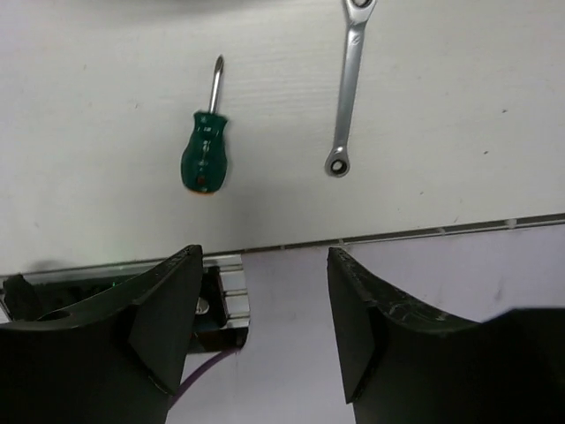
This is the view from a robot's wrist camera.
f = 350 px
Q: Sideways distance, fingertips to the green screwdriver seen at <205, 161> in cm?
A: 4.6 left
Q: Forward distance along the approach axis, fingertips to the small silver ratchet wrench seen at <336, 158> in cm? Number only.
A: 13.2
Q: How far left/right must the TCP travel to sit in line with the small silver ratchet wrench seen at <336, 158> in cm?
A: 5.4 right
Q: How far ahead of the fingertips is the green screwdriver seen at <205, 161>, measured along the gripper's pointing direction in cm? Number only.
A: 10.7
